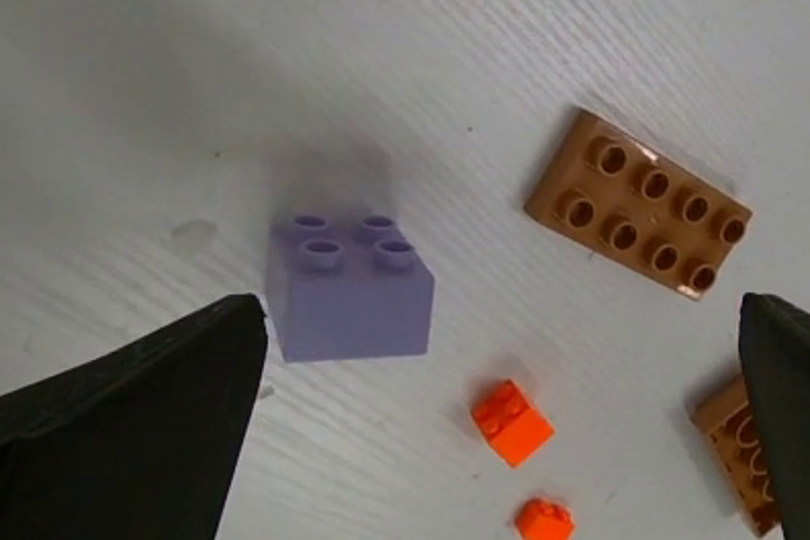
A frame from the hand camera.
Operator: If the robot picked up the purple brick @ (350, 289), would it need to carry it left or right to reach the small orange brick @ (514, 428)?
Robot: right
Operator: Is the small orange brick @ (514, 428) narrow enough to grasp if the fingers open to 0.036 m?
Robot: yes
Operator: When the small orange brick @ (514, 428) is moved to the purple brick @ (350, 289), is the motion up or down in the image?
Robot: up
